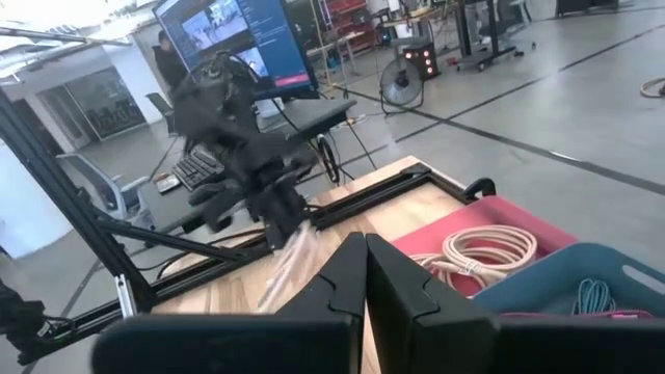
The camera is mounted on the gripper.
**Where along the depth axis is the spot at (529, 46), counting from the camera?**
4.77m

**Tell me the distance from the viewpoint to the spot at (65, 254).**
3.52m

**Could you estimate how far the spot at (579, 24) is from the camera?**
5.01m

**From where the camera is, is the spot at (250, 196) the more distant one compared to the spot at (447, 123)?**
no

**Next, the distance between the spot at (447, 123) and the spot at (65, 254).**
4.20m

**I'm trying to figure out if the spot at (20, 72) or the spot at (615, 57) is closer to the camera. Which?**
the spot at (615, 57)

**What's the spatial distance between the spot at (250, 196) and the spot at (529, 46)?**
5.58m

